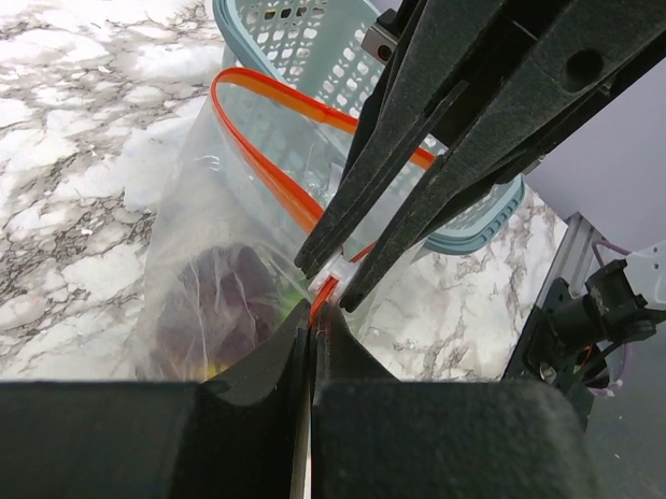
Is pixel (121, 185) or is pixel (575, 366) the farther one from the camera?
Pixel (575, 366), it's more distant.
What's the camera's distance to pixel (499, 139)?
4.0 in from the camera.
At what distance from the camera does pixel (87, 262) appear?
Close to 13.6 in.
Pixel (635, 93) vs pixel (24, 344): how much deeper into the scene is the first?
13.6 in more distance.
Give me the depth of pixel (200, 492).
Close to 1.4 in.
